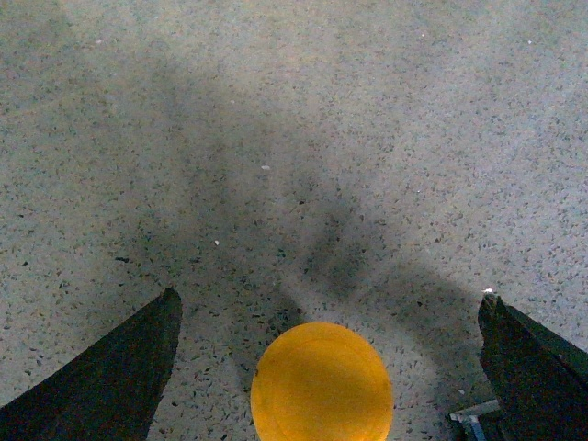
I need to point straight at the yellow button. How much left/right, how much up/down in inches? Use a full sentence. The gripper is lined up with the yellow button once it moves 0.1 in to the left and 0.5 in down.
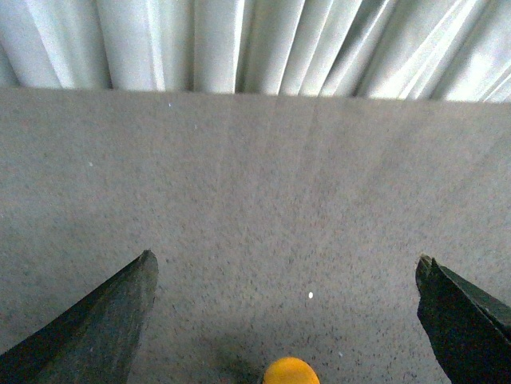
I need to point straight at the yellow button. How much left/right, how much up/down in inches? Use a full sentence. The gripper is lined up with the yellow button once it moves 0.5 in to the right and 5.3 in down.
